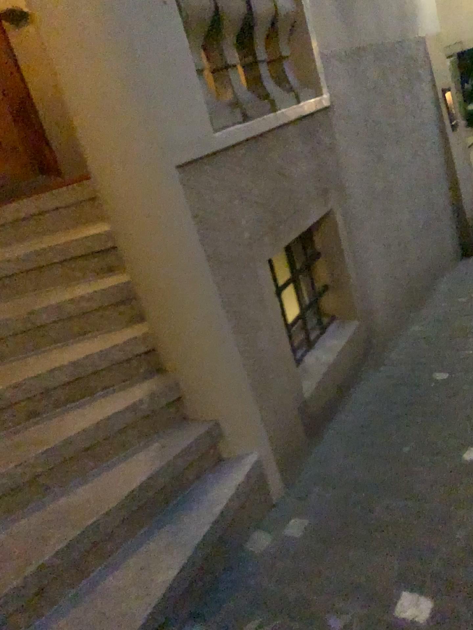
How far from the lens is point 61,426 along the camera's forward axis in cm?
182

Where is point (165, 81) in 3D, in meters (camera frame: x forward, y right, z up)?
(1.73, -0.23, 0.75)

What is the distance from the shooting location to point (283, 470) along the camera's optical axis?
2322 millimetres

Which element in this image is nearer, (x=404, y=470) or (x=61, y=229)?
(x=404, y=470)

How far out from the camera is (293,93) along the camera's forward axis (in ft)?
8.75

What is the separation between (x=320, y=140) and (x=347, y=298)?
891 millimetres

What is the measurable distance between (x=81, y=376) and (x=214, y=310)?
1.90 ft

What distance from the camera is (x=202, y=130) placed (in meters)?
1.91

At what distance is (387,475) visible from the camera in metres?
2.15

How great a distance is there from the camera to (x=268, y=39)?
2547 millimetres

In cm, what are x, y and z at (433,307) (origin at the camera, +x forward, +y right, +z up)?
(409, 154, 0)

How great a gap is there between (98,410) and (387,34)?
3.64m

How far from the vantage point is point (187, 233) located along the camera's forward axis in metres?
1.80

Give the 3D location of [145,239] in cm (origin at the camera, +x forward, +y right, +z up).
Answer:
(172, -29, 23)

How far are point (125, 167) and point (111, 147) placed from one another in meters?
0.07

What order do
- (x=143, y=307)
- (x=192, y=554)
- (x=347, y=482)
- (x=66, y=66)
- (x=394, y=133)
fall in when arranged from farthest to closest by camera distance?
(x=394, y=133) → (x=347, y=482) → (x=143, y=307) → (x=192, y=554) → (x=66, y=66)

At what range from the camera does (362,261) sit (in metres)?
3.34

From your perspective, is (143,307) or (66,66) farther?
(143,307)

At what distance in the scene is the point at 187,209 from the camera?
5.94 ft

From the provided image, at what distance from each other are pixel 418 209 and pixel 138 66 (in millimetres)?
3571

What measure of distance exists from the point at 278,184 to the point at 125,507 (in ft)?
4.90

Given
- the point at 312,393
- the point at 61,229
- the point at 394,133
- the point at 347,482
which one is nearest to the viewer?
the point at 347,482

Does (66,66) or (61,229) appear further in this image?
(61,229)
